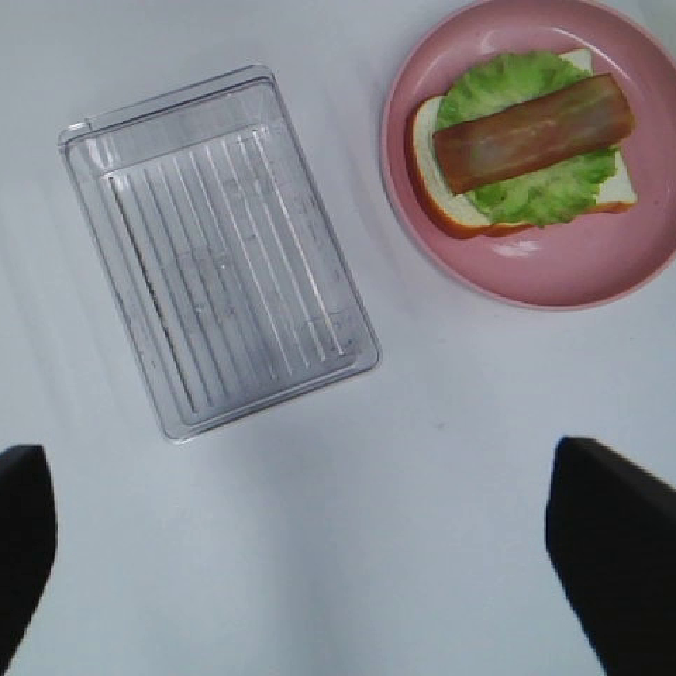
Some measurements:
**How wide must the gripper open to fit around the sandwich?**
14.3 centimeters

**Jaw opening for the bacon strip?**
4.1 centimeters

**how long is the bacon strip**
12.4 centimeters

